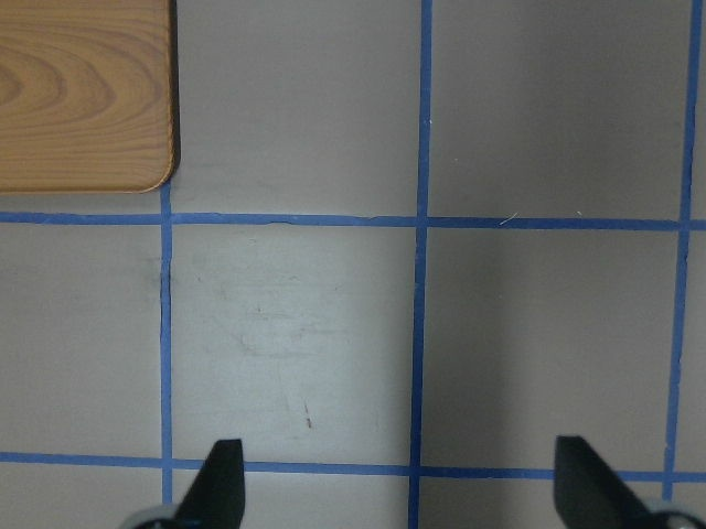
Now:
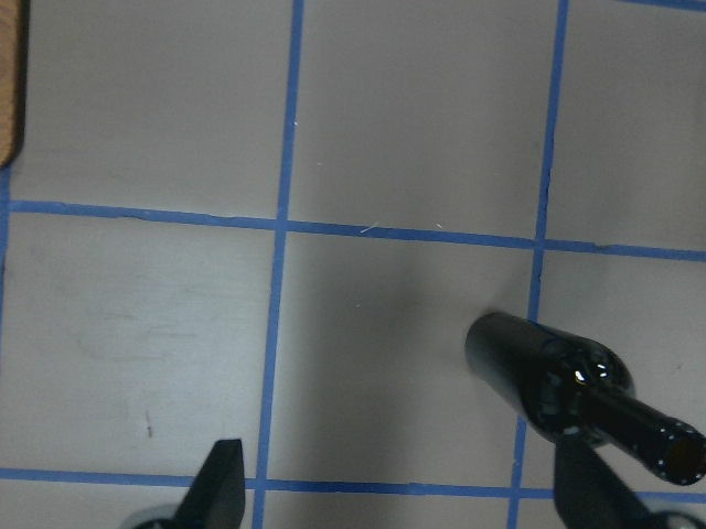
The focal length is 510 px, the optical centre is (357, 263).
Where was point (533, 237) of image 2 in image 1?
[677, 218]
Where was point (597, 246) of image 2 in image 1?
out of view
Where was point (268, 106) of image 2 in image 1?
[404, 107]
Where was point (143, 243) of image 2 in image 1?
[294, 246]
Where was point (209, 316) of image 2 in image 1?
[358, 313]
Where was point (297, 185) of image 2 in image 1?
[436, 182]
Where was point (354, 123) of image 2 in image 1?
[489, 117]
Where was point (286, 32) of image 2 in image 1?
[418, 33]
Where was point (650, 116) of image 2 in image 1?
out of view
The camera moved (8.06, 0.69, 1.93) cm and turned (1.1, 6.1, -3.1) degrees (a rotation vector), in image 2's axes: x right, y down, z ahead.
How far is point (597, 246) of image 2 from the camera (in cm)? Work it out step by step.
Match in image 1: out of view, so can't triangulate
Depth by eye ~ 48.4 cm
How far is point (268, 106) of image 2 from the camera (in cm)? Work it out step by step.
Match in image 1: (404, 107)
Lens distortion: small
With the camera's turn undone = (404, 107) rotated by (-1.1, -6.1, 3.1) degrees = (357, 120)
Parallax in x = 357 - 268 = 89 px
Pixels from centre = 357 - 357 = 0 px
Depth = (focal length * move right - pixels from centre * move ahead) / parallax = (510 * 8.06 - 0 * 1.93) / 89 = (4110.6 - 0) / 89 = 4110.6 / 89 = 46.2 cm
